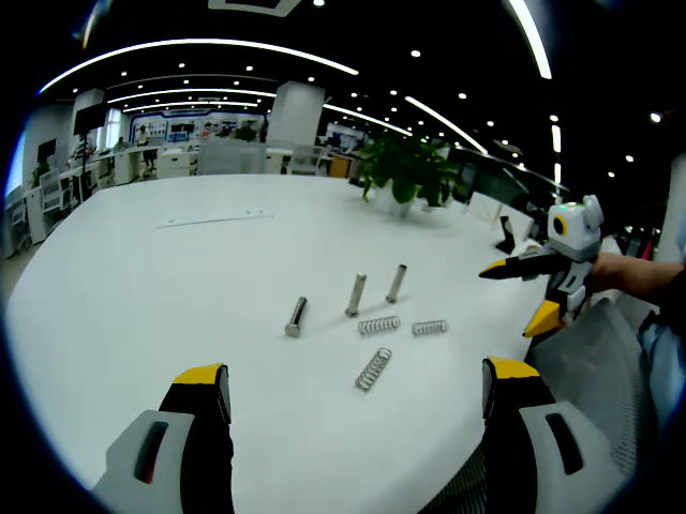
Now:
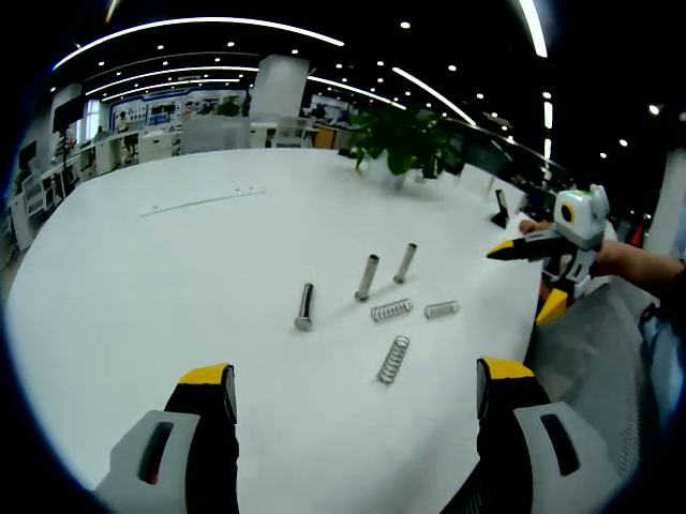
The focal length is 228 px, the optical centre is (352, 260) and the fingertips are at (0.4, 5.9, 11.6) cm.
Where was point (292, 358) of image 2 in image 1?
[279, 360]
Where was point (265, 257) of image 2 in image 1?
[266, 273]
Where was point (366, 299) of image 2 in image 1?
[355, 314]
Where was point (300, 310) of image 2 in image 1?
[292, 319]
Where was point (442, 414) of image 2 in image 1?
[422, 423]
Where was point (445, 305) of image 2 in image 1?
[434, 324]
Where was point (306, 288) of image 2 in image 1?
[300, 301]
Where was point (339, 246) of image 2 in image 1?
[336, 267]
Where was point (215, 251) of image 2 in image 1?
[222, 264]
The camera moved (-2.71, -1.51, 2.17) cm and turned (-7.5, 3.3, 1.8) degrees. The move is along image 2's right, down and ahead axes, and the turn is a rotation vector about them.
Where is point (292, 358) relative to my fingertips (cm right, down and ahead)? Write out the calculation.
In image 1: (279, 360)
Lens distortion: too large to triangulate
Depth ≈ 18.6 cm
Right of the camera ≈ -5.4 cm
Down from the camera ≈ 8.8 cm
Offset = (right, down, depth) - fingertips = (-5.4, 8.8, 18.6) - (0.4, 5.9, 11.6) = (-5.8, 2.9, 7.0) cm
Is that point where the fingertips would close? no
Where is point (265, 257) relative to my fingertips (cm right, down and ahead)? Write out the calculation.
In image 1: (266, 273)
Lens distortion: small
Without the rotation = (266, 273) rotated by (7.5, -3.3, -1.8) degrees = (251, 246)
Disparity in x = 251 - 265 = -14 px
Pixels from centre = 251 - 352 = -101 px
Depth = (focal length × move right - pixels from centre × move ahead) / disparity = (228 × (-2.71) - (-101) × 2.17) / (-14) = (-617.88 - (-219.17)) / (-14) = -398.71 / (-14) = 28.5 cm
Right of the camera ≈ -11.5 cm
Down from the camera ≈ -0.4 cm
Offset = (right, down, depth) - fingertips = (-11.5, -0.4, 28.5) - (0.4, 5.9, 11.6) = (-11.9, -6.3, 16.9) cm
Is that point where the fingertips would close? no
